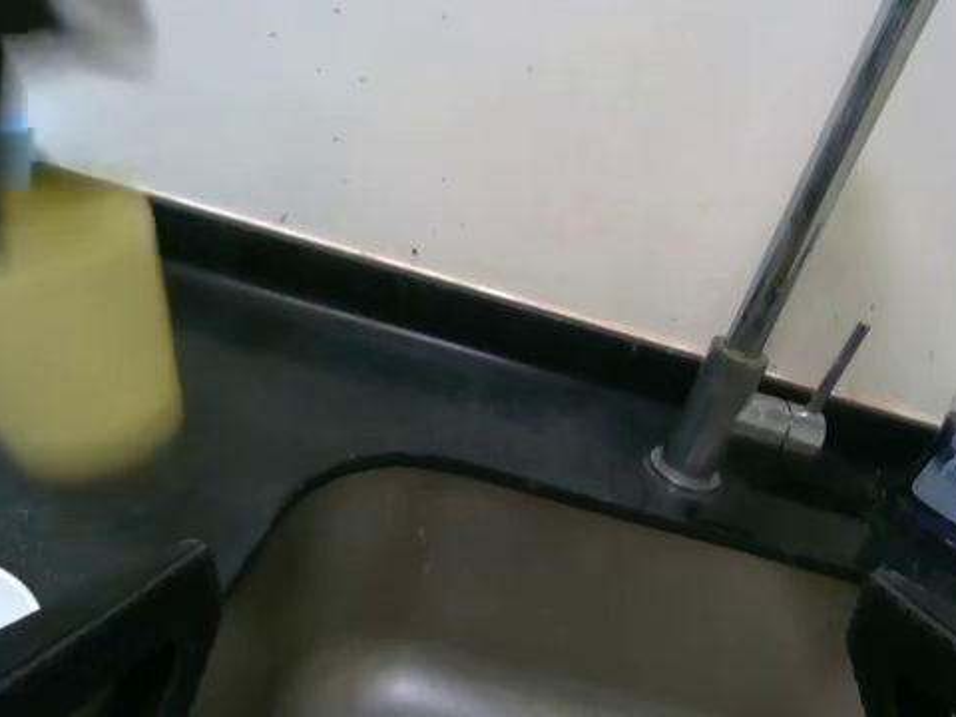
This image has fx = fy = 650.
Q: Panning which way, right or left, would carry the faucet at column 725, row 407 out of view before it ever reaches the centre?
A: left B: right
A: A
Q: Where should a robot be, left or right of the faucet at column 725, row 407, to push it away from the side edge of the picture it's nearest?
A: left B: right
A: B
